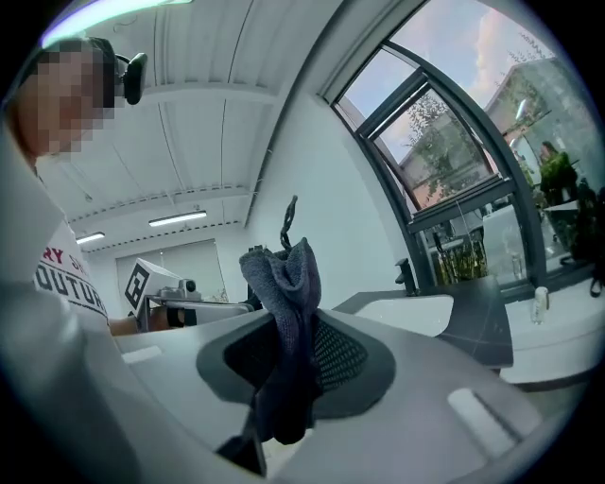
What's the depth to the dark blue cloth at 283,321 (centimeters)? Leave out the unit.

8.7

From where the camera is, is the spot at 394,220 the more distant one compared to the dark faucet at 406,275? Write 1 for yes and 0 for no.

1

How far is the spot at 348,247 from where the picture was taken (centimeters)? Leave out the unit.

104.0

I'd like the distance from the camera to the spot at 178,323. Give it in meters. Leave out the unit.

0.113

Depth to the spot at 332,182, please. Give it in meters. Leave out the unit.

1.073

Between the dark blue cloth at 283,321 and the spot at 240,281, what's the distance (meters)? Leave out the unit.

4.401

